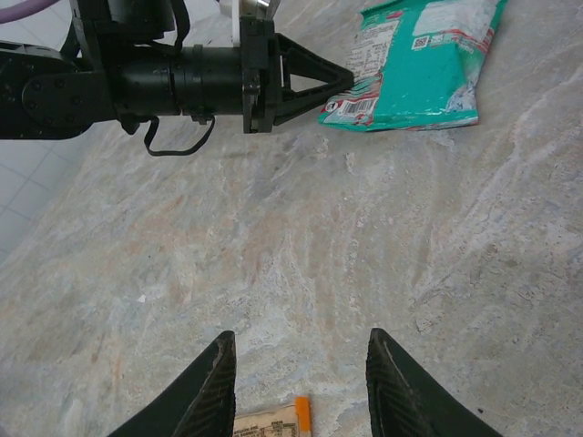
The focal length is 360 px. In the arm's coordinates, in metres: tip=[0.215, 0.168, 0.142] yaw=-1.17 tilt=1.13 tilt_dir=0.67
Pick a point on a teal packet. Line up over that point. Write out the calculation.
Teal packet: at (417, 55)
Where the gripper would land: (425, 407)
Error right in the picture ≈ 0.052 m, ignoring height (the point only appears left of the landing spot because of the viewpoint)
Error up in the picture ≈ 0.242 m
Picture right, in the arm's axes = (cos(yaw), sin(yaw)) = (cos(-1.17), sin(-1.17)) = (0.390, -0.921)
Picture up, in the arm's axes = (-sin(yaw), cos(yaw)) = (0.921, 0.390)
Move = error right * picture right + error up * picture up = 0.052 * (0.390, -0.921) + 0.242 * (0.921, 0.390) = (0.243, 0.046) m
New position = tip + move = (0.215, 0.168) + (0.243, 0.046) = (0.458, 0.214) m
Length of the move = sqrt(0.243^2 + 0.046^2) = 0.247 m
Lined up already (within 0.02 m)? 0.247 >= 0.02, so no
